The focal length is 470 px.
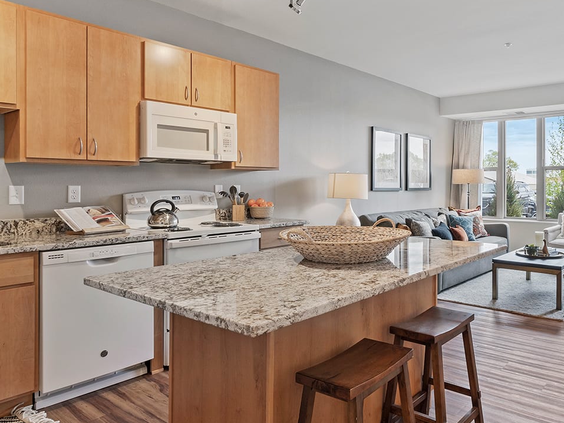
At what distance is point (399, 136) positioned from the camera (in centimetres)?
626

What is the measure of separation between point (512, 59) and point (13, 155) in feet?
15.4

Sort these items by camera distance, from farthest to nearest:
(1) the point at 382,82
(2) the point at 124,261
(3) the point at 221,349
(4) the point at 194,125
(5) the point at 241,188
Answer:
(1) the point at 382,82 → (5) the point at 241,188 → (4) the point at 194,125 → (2) the point at 124,261 → (3) the point at 221,349

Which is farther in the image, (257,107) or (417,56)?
(417,56)

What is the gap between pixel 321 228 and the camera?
2331 millimetres

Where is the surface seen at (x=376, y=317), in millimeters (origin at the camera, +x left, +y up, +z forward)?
(-421, -468, 2028)

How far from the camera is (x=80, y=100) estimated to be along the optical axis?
3060 mm

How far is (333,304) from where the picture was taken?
52.4 inches

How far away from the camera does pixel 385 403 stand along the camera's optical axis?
2.07 metres

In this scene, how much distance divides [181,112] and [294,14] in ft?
4.16

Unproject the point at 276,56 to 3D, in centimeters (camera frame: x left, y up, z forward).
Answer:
(4, 150, 459)

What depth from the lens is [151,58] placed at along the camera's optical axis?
3365 mm

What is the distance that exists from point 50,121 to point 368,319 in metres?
2.20

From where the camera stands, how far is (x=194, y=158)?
360cm

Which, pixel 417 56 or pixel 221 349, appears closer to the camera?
pixel 221 349

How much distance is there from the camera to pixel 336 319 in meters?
1.81

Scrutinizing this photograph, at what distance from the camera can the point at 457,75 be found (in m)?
5.65

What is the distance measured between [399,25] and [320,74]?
48.8 inches

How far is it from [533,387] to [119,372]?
100 inches

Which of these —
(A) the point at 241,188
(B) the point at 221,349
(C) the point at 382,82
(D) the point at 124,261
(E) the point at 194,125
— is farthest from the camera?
(C) the point at 382,82

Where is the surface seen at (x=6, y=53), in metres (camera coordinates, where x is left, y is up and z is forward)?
(1.47, 0.86, 2.77)

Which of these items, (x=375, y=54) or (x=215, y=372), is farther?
(x=375, y=54)

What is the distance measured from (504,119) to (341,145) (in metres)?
3.44
